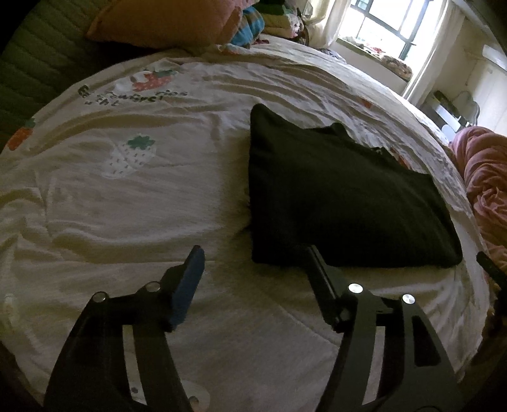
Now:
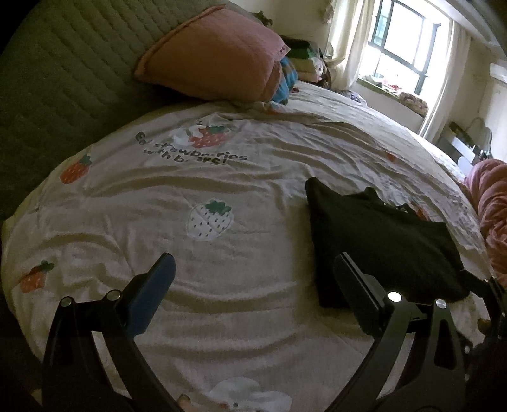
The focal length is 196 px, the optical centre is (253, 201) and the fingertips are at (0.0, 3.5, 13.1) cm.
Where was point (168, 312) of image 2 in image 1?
[66, 262]
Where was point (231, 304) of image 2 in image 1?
[124, 250]
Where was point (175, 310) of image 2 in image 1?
[72, 260]
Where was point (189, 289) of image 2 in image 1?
[86, 233]
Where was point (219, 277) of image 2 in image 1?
[120, 218]
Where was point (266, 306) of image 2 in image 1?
[170, 256]
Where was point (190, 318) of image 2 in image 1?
[83, 270]
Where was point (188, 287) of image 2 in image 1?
[86, 231]
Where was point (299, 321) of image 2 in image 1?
[219, 281]
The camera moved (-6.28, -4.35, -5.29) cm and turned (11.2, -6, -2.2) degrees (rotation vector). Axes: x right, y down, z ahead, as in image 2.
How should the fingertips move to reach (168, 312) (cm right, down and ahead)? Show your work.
In image 1: (66, 262)
Lens distortion: too large to triangulate
Depth by eye ≈ 15.4 cm
Right of the camera ≈ -8.2 cm
Down from the camera ≈ 10.7 cm
From the fingertips = (right, down, depth) − fingertips = (-8.2, 10.7, 15.4) − (0.0, 3.5, 13.1) = (-8.2, 7.2, 2.3) cm
Would closing now pinch that exact spot? no
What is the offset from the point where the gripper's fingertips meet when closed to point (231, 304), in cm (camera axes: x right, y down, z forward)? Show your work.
In image 1: (124, 250)
Lens distortion: too large to triangulate
Depth by eye ≈ 17.6 cm
Right of the camera ≈ -2.2 cm
Down from the camera ≈ 10.2 cm
From the fingertips = (right, down, depth) − fingertips = (-2.2, 10.2, 17.6) − (0.0, 3.5, 13.1) = (-2.2, 6.7, 4.5) cm
Would closing now pinch that exact spot? no
